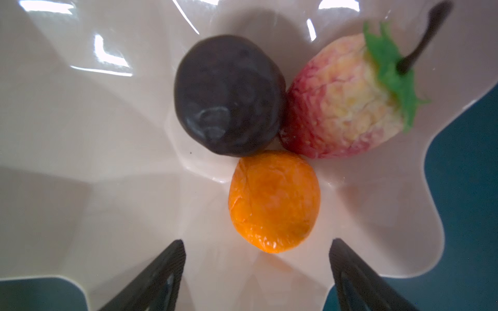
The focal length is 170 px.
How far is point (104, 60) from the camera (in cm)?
10.7
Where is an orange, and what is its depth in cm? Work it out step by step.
Pixel: (274, 197)
Edge pixels: (228, 202), (320, 202)
Span in pixels = 320 − 228 = 92 px
Actual span ≈ 5.5 cm
Depth = focal length × actual span / span in pixels = 170 × 5.5 / 92 = 10.2 cm
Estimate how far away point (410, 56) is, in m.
0.068
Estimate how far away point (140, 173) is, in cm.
12.1
